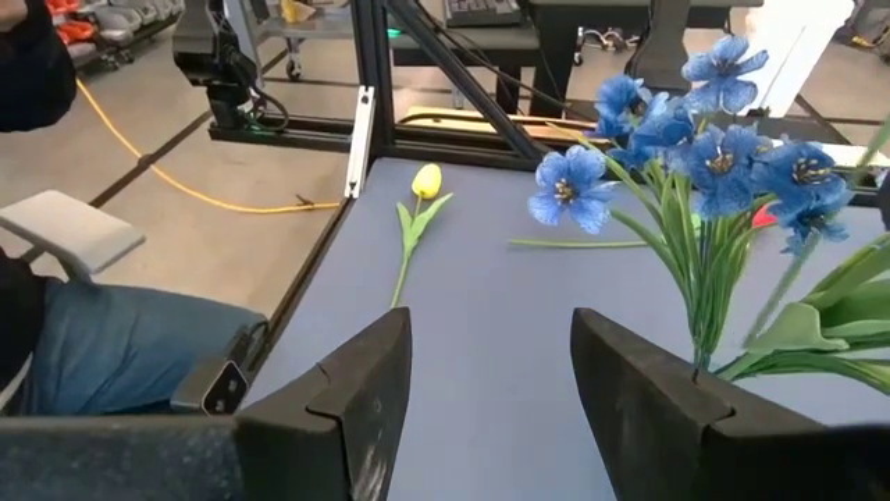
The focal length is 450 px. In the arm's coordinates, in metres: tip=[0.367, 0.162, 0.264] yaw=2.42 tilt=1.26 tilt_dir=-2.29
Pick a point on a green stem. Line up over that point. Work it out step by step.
Green stem: at (518, 241)
Going straight down, the gripper lands: below the picture
Error right in the picture ~ 0.064 m
Error up in the picture ~ 0.354 m
Picture right, in the arm's axes = (cos(yaw), sin(yaw)) = (cos(2.42), sin(2.42)) = (-0.751, 0.661)
Picture up, in the arm's axes = (-sin(yaw), cos(yaw)) = (-0.661, -0.751)
Move = error right * picture right + error up * picture up = 0.064 * (-0.751, 0.661) + 0.354 * (-0.661, -0.751) = (-0.282, -0.224) m
Target = tip + move = (0.367, 0.162) + (-0.282, -0.224) = (0.085, -0.062) m
Distance to move = sqrt((-0.282)**2 + (-0.224)**2) = 0.360 m
Lined up before the move (within 0.02 m)? 0.360 >= 0.02, so no
